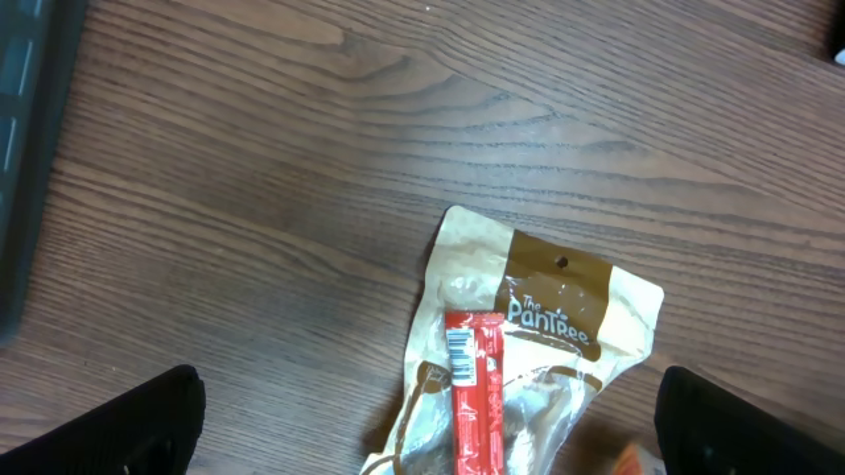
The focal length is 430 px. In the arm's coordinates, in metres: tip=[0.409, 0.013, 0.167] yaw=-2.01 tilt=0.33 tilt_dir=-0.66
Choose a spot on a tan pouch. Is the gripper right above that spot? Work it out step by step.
Tan pouch: at (563, 310)
Spot straight below the gripper: (401, 254)
Error right in the image: about 0.097 m
Error up in the image: about -0.030 m
Image right, in the arm's axes = (cos(yaw), sin(yaw)) = (cos(-2.01), sin(-2.01)) = (-0.425, -0.905)
Image up, in the arm's axes = (-sin(yaw), cos(yaw)) = (0.905, -0.425)
Move = error right * image right + error up * image up = 0.097 * (-0.425, -0.905) + (-0.030) * (0.905, -0.425) = (-0.068, -0.075) m
Target = tip + move = (0.409, 0.013) + (-0.068, -0.075) = (0.341, -0.062) m
Distance to move = sqrt((-0.068)^2 + (-0.075)^2) = 0.101 m
Lined up (within 0.02 m)? 0.101 >= 0.02, so no
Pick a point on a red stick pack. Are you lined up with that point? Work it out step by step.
Red stick pack: at (475, 388)
Spot straight below the gripper: (401, 254)
Error right in the image: about 0.043 m
Error up in the image: about -0.072 m
Image right, in the arm's axes = (cos(yaw), sin(yaw)) = (cos(-2.01), sin(-2.01)) = (-0.425, -0.905)
Image up, in the arm's axes = (-sin(yaw), cos(yaw)) = (0.905, -0.425)
Move = error right * image right + error up * image up = 0.043 * (-0.425, -0.905) + (-0.072) * (0.905, -0.425) = (-0.083, -0.008) m
Target = tip + move = (0.409, 0.013) + (-0.083, -0.008) = (0.326, 0.005) m
Distance to move = sqrt((-0.083)^2 + (-0.008)^2) = 0.083 m
Lined up (within 0.02 m)? 0.083 >= 0.02, so no
